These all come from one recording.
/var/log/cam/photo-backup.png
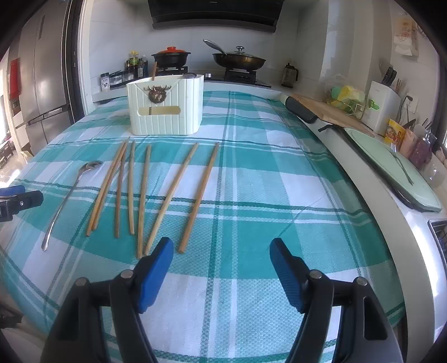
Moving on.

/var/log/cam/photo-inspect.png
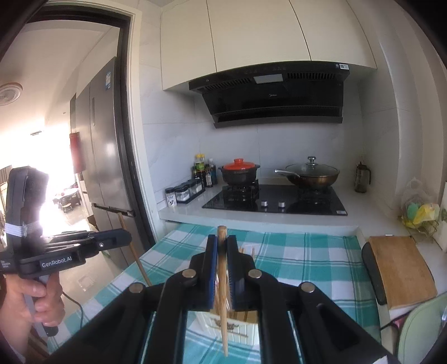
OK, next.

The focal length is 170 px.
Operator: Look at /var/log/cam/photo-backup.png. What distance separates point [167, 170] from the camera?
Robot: roughly 255 mm
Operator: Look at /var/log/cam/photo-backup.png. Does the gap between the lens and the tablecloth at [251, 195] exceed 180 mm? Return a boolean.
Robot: true
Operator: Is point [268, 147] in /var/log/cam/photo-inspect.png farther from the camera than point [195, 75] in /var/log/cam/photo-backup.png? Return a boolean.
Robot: true
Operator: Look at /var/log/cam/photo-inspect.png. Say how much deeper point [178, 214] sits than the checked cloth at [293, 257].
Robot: roughly 356 mm
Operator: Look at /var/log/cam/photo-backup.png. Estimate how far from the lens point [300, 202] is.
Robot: roughly 225 mm
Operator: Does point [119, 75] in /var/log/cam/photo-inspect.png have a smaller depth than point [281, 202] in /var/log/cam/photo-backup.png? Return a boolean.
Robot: false
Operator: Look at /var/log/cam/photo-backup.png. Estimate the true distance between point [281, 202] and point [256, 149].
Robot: roughly 140 mm
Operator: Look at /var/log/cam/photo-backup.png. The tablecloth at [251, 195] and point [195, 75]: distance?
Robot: roughly 339 mm
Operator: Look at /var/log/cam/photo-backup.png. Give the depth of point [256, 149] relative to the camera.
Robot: roughly 322 mm
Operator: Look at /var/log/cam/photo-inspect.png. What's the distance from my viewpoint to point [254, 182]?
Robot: roughly 1040 mm
